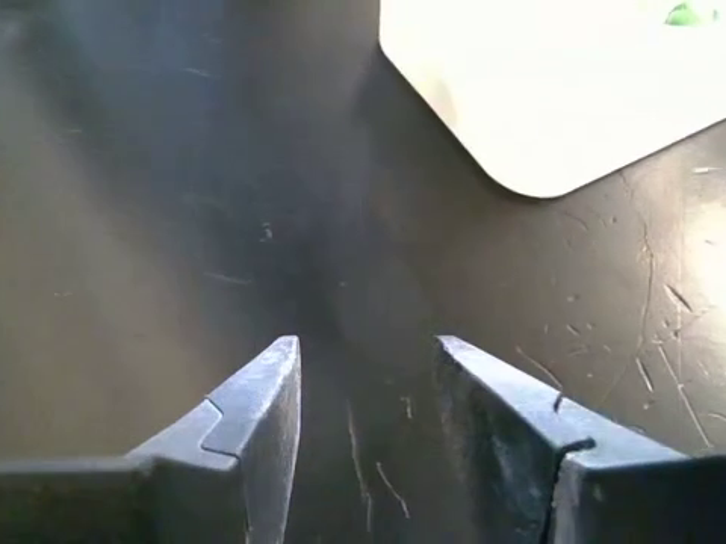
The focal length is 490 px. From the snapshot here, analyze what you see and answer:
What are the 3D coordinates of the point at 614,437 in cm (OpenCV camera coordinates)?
(3.2, 2.1, 6.5)

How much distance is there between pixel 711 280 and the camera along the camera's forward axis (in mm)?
199

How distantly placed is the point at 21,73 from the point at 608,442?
25.4 cm

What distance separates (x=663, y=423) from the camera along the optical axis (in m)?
0.167

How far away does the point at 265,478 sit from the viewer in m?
0.068

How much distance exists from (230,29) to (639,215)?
0.668ft

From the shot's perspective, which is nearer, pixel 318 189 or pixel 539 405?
pixel 539 405

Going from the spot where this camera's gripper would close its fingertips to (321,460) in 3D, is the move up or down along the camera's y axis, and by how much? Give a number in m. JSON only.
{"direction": "down", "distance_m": 0.038}

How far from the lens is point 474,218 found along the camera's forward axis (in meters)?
0.198

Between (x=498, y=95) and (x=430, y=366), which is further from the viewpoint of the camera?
(x=498, y=95)

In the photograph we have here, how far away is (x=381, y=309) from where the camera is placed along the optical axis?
173mm

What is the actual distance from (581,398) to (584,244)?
0.064 m

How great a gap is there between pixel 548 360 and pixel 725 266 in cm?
9.1

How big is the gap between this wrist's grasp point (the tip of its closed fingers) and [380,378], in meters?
0.054

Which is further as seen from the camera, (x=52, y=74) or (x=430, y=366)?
(x=52, y=74)

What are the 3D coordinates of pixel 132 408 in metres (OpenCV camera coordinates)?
(-0.071, 0.042, 0.145)

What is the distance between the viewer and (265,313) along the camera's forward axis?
0.545 ft

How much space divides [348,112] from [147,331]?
0.415ft

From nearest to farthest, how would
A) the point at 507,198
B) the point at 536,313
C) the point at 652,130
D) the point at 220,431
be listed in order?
the point at 220,431
the point at 536,313
the point at 507,198
the point at 652,130

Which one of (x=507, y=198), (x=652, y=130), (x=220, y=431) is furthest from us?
(x=652, y=130)

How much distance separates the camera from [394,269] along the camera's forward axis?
0.182 m

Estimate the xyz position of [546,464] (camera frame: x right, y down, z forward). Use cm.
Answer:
(2.3, 2.5, 6.4)

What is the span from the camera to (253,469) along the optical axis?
61mm

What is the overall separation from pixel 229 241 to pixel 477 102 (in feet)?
0.352

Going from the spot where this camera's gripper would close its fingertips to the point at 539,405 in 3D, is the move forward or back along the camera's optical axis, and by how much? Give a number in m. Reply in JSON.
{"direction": "back", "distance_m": 0.036}

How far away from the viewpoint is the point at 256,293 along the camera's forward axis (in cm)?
16.9

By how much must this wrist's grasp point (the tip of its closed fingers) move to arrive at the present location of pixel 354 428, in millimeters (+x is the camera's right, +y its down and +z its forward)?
(-6, 30, 43)
